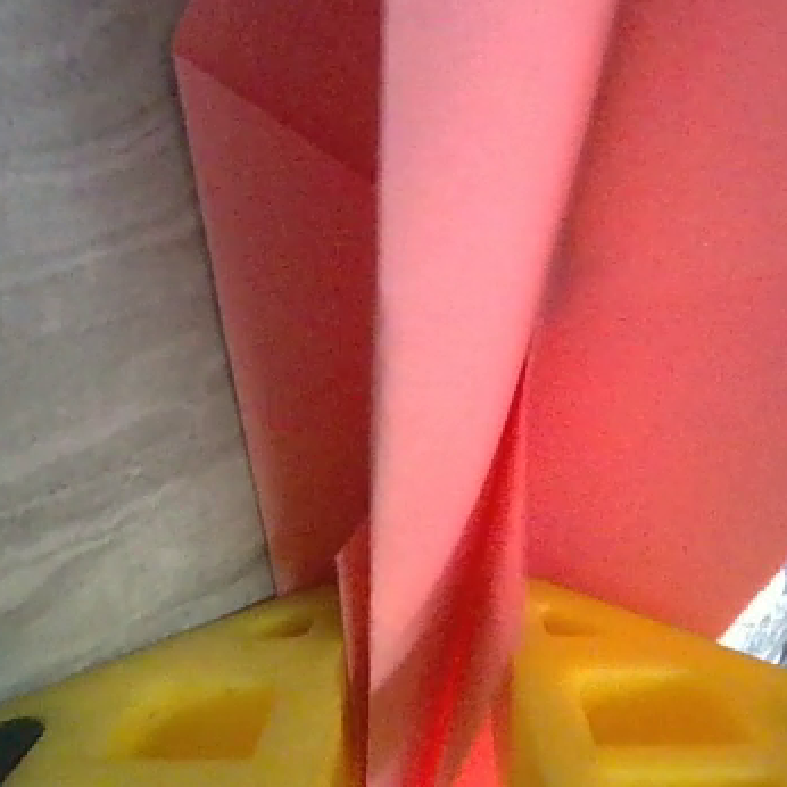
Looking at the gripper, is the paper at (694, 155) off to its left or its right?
From what I can see, right.
